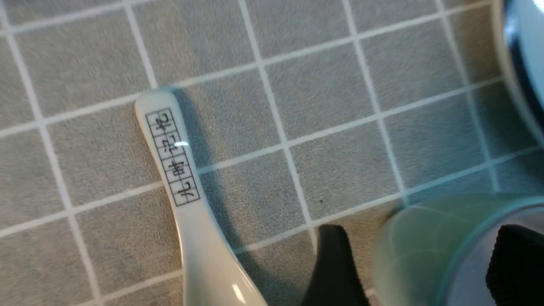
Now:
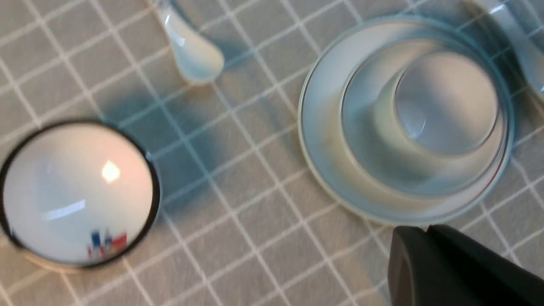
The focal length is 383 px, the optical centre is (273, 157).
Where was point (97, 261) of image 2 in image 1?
out of view
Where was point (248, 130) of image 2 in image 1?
out of view
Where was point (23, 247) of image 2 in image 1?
out of view
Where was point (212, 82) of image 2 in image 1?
out of view
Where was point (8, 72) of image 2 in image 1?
out of view
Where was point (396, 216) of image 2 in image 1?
out of view
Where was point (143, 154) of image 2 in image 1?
out of view
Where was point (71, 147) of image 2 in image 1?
out of view
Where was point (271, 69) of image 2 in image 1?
out of view
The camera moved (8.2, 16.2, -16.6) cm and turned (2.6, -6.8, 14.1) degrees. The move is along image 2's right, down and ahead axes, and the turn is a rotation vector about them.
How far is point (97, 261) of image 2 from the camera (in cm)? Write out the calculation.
Same point in image 1: out of view, so can't triangulate
Depth: about 26.8 cm
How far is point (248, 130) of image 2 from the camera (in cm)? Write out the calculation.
Same point in image 1: out of view, so can't triangulate
Depth: about 33.0 cm
